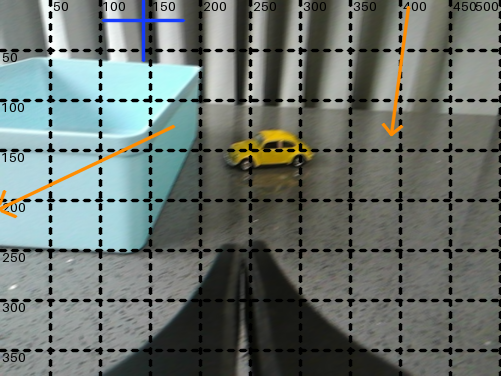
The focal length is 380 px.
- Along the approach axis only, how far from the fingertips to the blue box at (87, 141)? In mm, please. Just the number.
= 156
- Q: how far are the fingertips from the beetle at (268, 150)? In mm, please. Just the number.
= 357
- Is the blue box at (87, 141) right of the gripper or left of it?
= left
